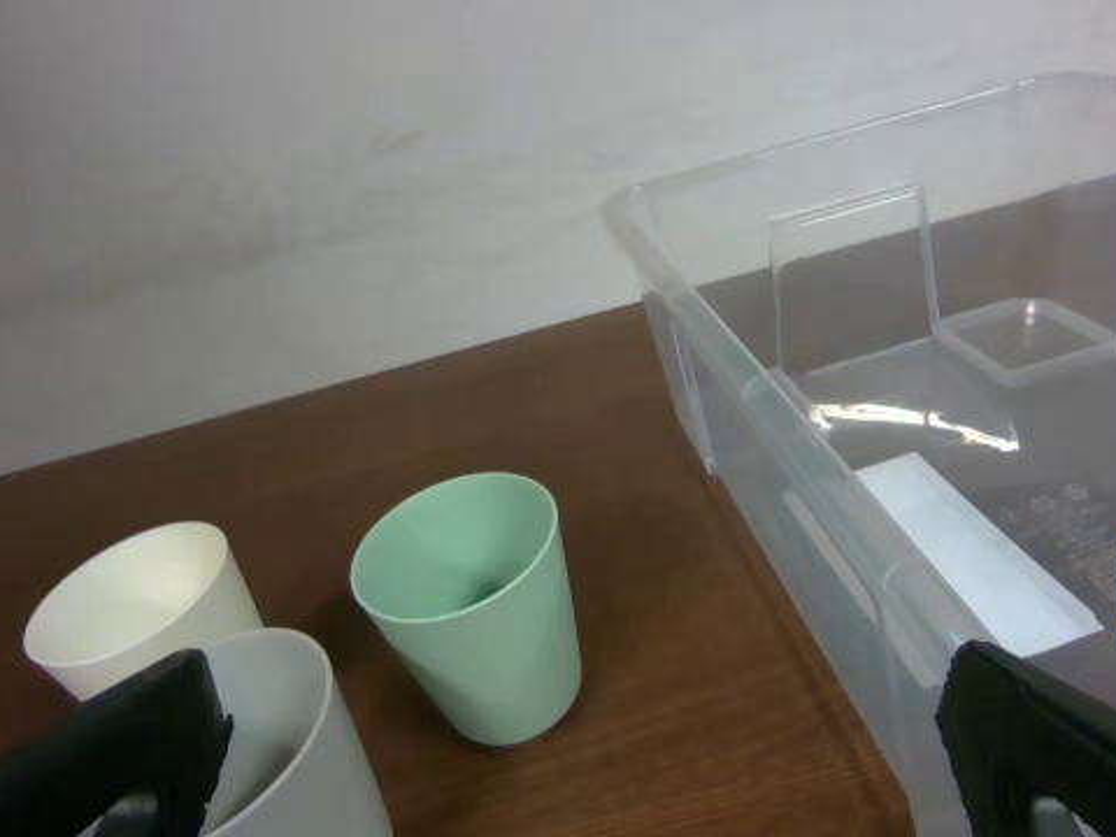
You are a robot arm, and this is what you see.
the green cup width: 7cm
the green cup long side: 10cm
